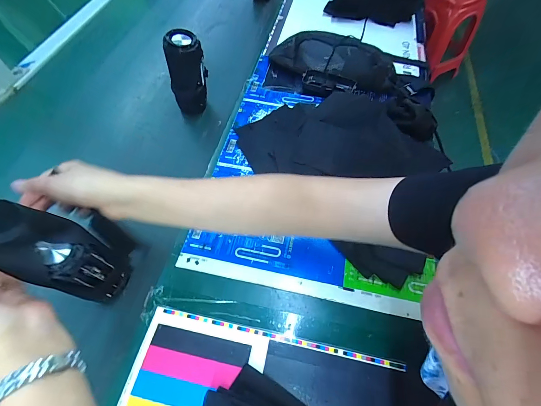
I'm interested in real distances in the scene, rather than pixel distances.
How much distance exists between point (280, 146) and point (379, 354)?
1.097ft

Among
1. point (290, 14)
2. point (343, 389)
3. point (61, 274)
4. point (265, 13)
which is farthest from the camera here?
point (290, 14)

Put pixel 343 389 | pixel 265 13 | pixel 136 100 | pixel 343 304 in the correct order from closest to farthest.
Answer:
pixel 343 389 < pixel 343 304 < pixel 136 100 < pixel 265 13

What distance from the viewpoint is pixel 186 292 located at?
39.7cm

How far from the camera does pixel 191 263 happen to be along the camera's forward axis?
0.42 m

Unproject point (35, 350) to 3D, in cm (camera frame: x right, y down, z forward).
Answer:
(-19.4, 12.2, 23.6)

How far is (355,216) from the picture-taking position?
0.29 meters

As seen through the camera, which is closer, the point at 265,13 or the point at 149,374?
the point at 149,374

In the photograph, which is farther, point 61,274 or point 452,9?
point 452,9

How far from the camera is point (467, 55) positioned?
145.1 centimetres

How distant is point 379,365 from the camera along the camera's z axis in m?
0.35

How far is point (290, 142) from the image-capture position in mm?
476

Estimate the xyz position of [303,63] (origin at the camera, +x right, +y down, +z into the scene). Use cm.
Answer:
(7.0, -30.2, 62.0)

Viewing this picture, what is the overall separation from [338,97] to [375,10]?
48.7cm

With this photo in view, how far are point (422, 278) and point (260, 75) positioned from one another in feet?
1.66

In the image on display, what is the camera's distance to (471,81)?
5.078 feet

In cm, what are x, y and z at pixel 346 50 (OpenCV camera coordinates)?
(15.7, -31.7, 59.5)

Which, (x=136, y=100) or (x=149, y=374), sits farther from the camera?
(x=136, y=100)

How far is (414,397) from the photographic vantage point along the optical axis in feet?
1.09

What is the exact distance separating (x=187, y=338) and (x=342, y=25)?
0.79 meters

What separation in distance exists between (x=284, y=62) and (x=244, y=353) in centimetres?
57.7

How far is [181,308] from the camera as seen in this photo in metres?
0.39

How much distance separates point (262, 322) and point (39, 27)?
1.60 m
